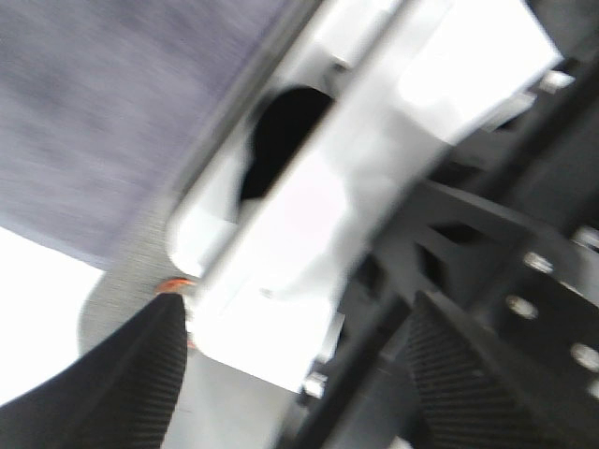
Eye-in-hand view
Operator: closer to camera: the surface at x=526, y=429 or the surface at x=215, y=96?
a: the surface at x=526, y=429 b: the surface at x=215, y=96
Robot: a
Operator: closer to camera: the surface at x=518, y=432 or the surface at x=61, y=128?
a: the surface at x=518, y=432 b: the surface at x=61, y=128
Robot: a
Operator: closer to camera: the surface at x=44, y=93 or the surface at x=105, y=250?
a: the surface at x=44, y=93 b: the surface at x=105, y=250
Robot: a
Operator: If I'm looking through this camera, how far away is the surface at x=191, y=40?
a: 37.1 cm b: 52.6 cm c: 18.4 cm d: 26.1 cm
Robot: c
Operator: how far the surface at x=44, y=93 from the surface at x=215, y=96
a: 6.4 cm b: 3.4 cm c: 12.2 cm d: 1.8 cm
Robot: a
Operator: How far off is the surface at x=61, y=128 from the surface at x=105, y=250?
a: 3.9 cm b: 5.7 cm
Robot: b
